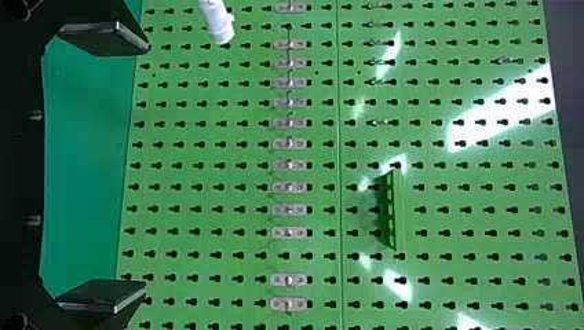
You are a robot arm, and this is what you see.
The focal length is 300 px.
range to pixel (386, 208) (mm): 645
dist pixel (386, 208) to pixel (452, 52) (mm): 409
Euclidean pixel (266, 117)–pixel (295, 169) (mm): 142
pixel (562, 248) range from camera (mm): 628
